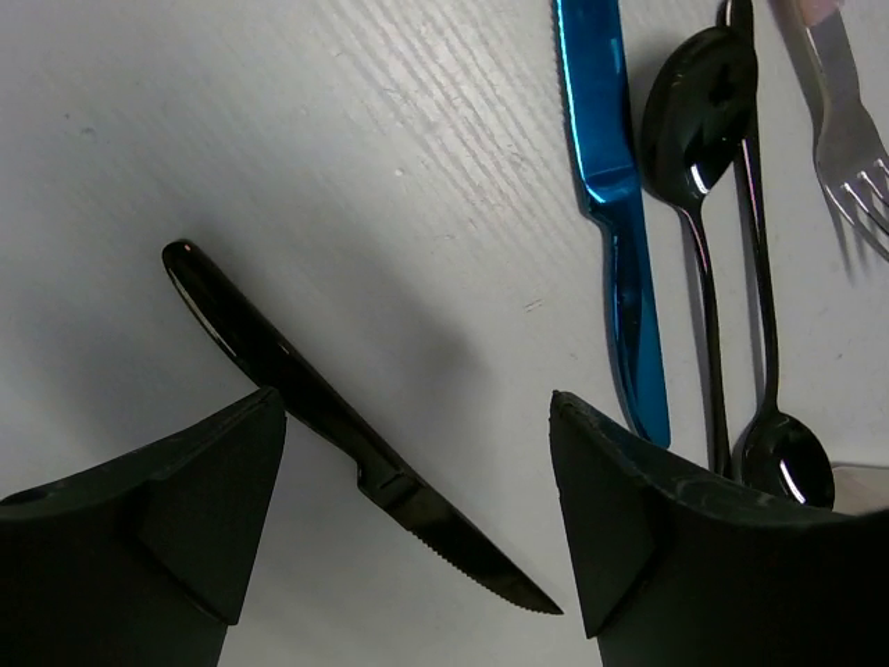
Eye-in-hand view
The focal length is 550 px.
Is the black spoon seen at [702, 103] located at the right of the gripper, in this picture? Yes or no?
Yes
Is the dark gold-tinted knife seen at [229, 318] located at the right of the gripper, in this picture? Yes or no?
No
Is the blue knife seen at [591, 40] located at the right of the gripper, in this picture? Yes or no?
Yes
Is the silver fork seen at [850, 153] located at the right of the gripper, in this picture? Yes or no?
Yes
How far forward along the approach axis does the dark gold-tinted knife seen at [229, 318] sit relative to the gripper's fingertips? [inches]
About 1.2 in
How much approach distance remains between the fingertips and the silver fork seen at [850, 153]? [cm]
About 9.1 cm
